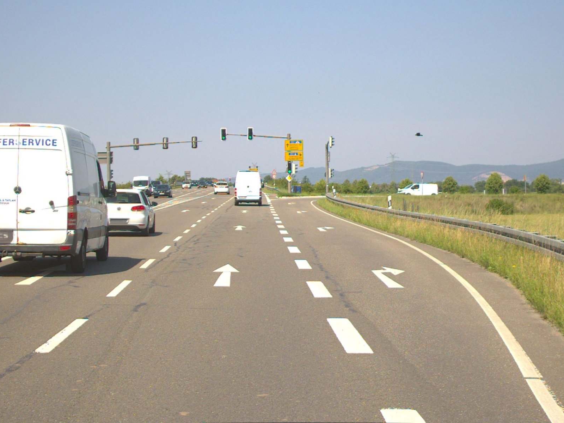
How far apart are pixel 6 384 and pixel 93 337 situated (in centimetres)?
305

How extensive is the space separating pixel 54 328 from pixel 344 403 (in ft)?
17.4

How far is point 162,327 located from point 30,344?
6.26 feet

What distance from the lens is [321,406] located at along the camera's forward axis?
858cm

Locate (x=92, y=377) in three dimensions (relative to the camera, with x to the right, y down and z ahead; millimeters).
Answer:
(-1545, 1347, 9885)

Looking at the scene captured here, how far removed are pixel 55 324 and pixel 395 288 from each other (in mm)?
6672

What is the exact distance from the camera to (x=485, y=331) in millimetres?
13065

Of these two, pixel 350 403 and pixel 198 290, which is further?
pixel 198 290

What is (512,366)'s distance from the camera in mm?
10520

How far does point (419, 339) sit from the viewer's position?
485 inches

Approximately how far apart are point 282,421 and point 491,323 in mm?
6358

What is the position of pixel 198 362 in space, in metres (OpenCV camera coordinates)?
(-0.73, 1.32, 10.60)

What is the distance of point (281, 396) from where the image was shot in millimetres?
9012

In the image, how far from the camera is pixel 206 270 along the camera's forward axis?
2180 cm

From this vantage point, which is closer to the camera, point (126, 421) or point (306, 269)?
point (126, 421)

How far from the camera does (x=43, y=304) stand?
1553 cm

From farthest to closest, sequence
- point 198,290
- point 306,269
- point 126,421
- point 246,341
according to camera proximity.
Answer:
point 306,269
point 198,290
point 246,341
point 126,421

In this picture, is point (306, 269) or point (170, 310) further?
point (306, 269)

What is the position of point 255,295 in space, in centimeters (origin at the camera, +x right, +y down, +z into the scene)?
(-38, 119, 1735)

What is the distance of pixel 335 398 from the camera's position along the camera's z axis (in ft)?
28.9

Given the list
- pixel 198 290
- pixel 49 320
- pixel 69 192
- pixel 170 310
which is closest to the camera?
pixel 49 320

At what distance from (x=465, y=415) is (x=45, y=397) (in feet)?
9.97

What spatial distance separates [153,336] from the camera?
40.9 ft
